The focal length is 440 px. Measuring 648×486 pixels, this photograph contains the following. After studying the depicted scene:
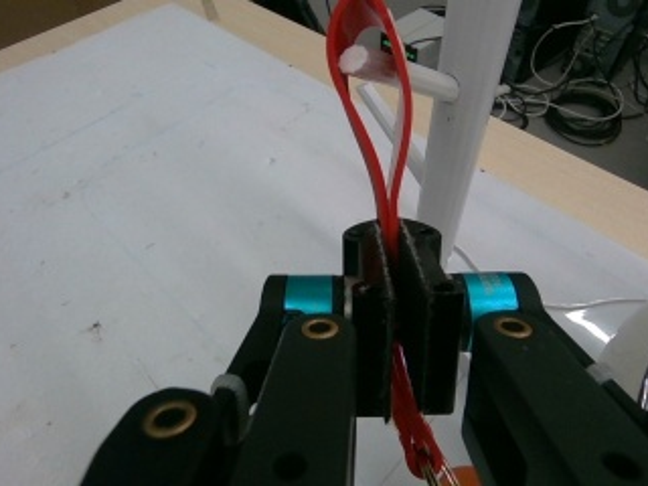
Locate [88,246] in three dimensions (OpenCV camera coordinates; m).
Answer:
(-0.148, 0.002, 0.282)

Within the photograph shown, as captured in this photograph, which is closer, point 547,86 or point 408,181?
point 408,181

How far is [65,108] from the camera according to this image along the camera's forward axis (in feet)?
1.223

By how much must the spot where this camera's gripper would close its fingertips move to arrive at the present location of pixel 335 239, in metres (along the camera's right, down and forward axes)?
(-0.006, -0.008, 0.160)

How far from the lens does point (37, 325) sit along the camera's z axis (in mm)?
250

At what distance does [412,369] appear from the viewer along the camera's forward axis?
87 mm

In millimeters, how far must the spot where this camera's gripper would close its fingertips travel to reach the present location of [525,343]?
50

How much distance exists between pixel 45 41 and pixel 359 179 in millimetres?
392

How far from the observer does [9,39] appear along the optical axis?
1543mm

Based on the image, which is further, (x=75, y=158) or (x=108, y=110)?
(x=108, y=110)

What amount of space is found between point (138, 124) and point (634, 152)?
1320 mm

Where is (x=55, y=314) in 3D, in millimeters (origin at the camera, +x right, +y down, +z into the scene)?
(-151, 41, 253)

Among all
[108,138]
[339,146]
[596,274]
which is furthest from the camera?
[108,138]

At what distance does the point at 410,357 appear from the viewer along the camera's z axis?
0.088 m

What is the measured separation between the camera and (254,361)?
0.076 meters

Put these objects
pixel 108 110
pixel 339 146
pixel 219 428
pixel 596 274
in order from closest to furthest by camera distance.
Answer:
pixel 219 428 → pixel 596 274 → pixel 339 146 → pixel 108 110

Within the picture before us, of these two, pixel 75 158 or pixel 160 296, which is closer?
pixel 160 296

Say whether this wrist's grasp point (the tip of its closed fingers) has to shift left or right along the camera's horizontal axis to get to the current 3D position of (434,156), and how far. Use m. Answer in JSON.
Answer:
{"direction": "right", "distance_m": 0.027}

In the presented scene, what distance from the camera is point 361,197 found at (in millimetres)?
292

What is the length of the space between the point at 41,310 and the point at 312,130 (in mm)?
212

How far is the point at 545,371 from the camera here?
5.9 centimetres

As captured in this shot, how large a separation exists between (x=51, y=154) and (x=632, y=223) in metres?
0.415

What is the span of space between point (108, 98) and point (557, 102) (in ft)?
4.359

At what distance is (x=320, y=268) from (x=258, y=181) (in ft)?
0.282

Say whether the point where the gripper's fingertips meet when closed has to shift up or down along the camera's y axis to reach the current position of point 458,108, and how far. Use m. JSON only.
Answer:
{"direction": "up", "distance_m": 0.049}

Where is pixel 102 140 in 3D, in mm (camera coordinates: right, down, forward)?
(-170, -79, 345)

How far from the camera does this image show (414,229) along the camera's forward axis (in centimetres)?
10.6
